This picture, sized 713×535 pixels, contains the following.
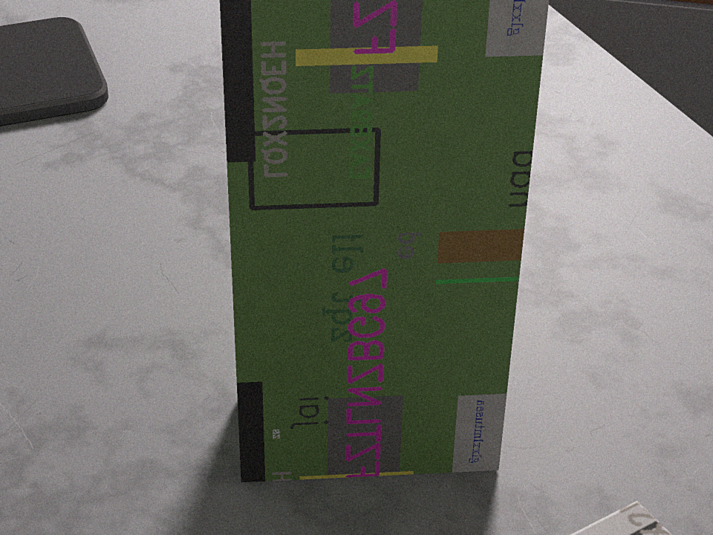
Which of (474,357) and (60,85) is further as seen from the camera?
(60,85)

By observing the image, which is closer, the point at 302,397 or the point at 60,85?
the point at 302,397

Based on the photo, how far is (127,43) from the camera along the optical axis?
695mm

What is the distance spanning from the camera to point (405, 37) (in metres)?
0.384

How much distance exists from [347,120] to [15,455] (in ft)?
0.565

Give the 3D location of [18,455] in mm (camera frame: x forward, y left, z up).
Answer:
(489, 109, -61)

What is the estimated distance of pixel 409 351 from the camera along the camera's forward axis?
45.1cm

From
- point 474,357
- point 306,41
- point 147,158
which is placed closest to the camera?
point 306,41

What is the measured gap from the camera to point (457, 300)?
1.444ft

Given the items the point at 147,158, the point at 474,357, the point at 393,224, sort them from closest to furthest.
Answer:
the point at 393,224 → the point at 474,357 → the point at 147,158

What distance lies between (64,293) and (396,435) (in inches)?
5.92

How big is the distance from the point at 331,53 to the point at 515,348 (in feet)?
0.595

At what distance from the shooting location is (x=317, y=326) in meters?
0.442

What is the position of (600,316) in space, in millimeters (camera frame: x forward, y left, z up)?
(548, -88, -18)

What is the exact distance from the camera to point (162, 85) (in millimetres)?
666

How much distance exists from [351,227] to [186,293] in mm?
149

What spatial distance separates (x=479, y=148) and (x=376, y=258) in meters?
0.045

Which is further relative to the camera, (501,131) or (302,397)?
(302,397)

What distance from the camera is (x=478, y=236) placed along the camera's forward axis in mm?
426

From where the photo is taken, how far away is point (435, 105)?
398mm

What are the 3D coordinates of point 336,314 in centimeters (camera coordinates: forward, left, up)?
(44.0, 0.6, -1.4)

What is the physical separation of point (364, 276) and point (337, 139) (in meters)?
0.048

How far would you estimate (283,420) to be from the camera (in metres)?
0.464
